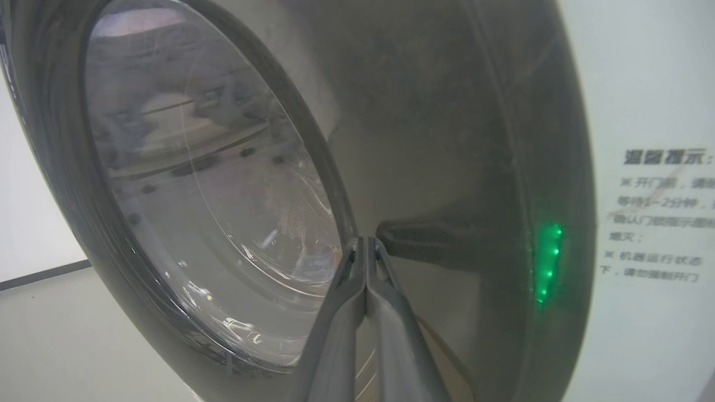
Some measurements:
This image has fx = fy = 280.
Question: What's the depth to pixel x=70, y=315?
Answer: 850 millimetres from the camera.

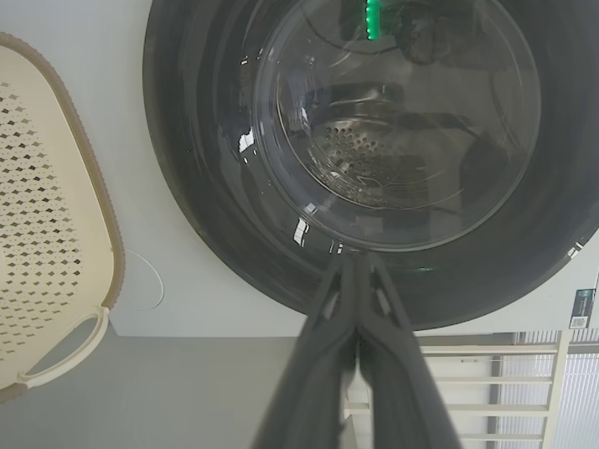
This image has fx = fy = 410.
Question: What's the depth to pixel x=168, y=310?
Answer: 585 millimetres from the camera.

